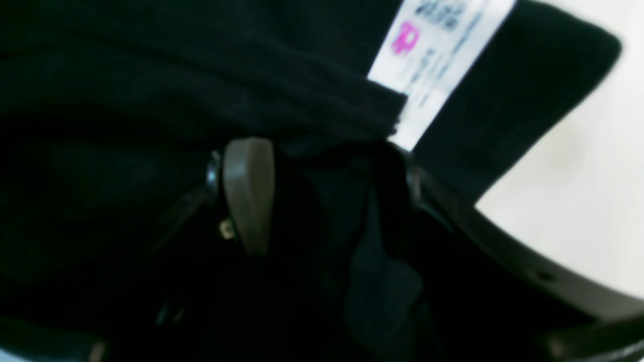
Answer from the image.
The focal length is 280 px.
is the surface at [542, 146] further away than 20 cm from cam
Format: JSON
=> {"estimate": false}
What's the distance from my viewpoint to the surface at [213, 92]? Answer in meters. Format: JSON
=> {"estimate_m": 0.121}
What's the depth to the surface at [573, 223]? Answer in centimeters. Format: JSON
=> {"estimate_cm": 15.8}
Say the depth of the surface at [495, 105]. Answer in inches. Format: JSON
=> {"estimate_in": 5.0}
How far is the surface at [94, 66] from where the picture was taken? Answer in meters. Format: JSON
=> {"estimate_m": 0.118}
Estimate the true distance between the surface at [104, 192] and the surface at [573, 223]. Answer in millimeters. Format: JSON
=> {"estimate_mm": 246}
